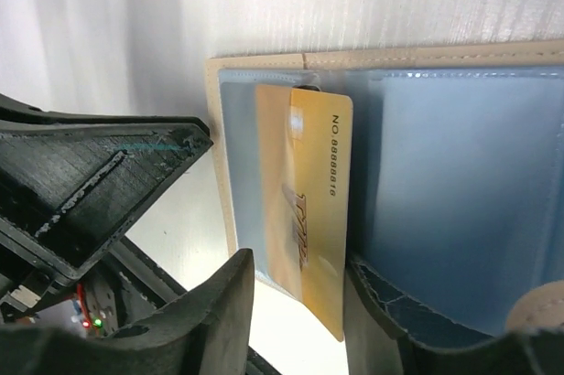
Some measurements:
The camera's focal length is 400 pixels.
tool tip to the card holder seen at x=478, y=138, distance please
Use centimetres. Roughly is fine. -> From the fingertips, the distance to the card holder seen at x=478, y=138 comes to 8 centimeters.
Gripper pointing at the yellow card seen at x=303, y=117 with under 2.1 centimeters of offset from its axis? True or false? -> False
